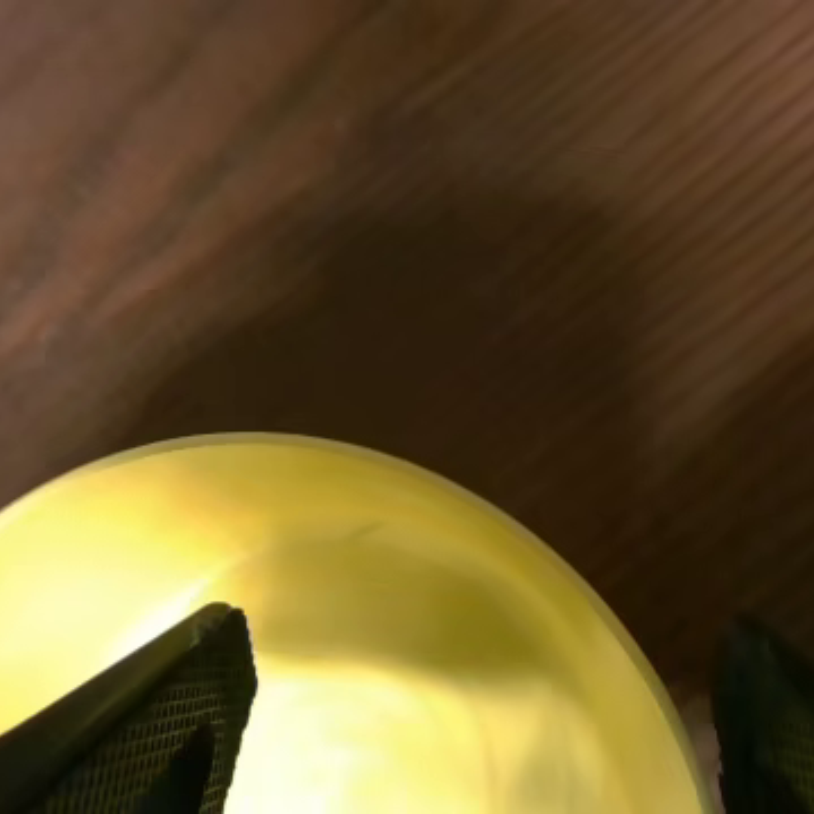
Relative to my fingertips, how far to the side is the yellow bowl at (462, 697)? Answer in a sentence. With respect to the gripper tips, the lateral displacement of the yellow bowl at (462, 697) is 0.2 centimeters left.
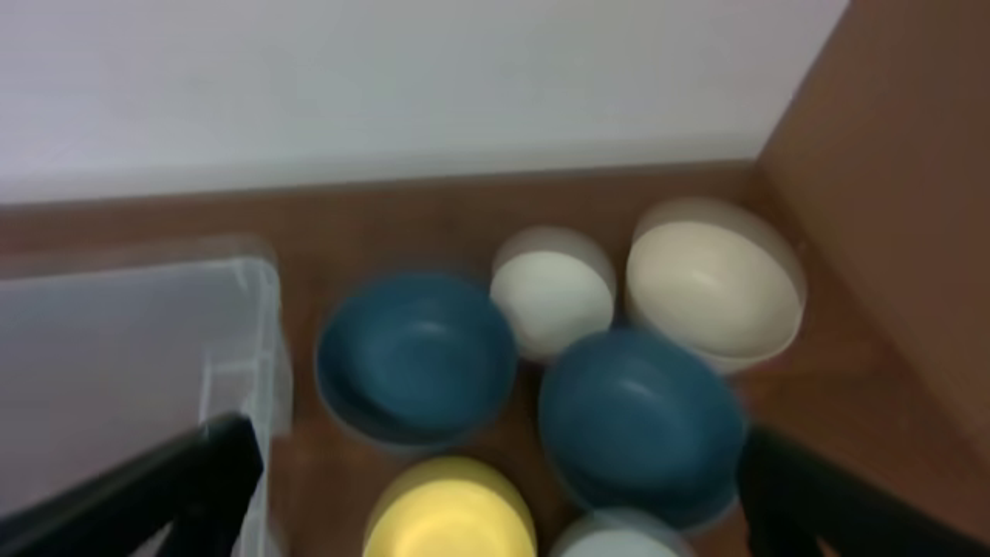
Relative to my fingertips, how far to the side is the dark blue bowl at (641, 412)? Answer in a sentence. With respect to the gripper tips, the lateral displacement of the dark blue bowl at (641, 412) is 13.4 centimeters right.
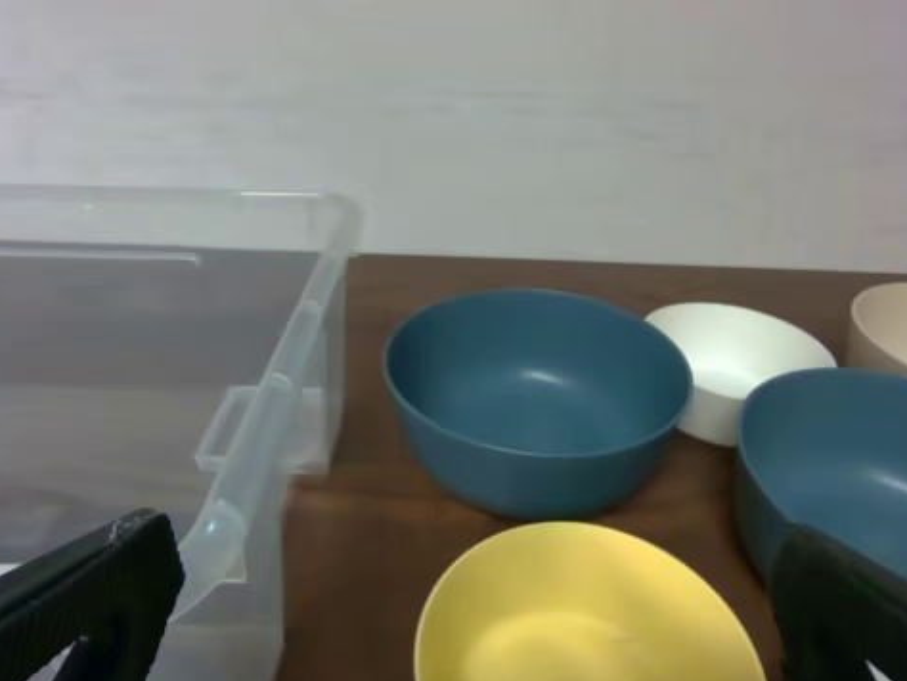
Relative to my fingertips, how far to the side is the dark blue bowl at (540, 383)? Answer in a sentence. With respect to the gripper tips, the lateral displacement of the dark blue bowl at (540, 383) is 4.7 centimeters right.
